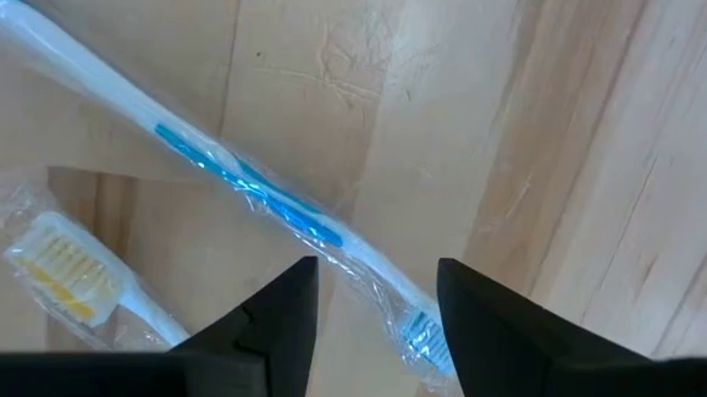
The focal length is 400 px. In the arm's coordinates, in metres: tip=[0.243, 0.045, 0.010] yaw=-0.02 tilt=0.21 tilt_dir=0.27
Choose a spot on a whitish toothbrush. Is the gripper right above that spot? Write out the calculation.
Whitish toothbrush: pixel (73, 270)
Going straight down, the gripper lands at: (358, 240)
Offset right in the picture: about -0.080 m
Offset up in the picture: about 0.003 m
Picture right, in the arm's axes = (cos(yaw), sin(yaw)) = (cos(-0.02), sin(-0.02)) = (1.000, -0.020)
Picture up, in the arm's axes = (-sin(yaw), cos(yaw)) = (0.020, 1.000)
Move = offset right * picture right + offset up * picture up = -0.080 * (1.000, -0.020) + 0.003 * (0.020, 1.000) = (-0.080, 0.005) m
Target = tip + move = (0.243, 0.045) + (-0.080, 0.005) = (0.163, 0.050) m
Distance to move = sqrt((-0.080)^2 + 0.005^2) = 0.080 m
Lined up (within 0.02 m)? 0.080 >= 0.02, so no
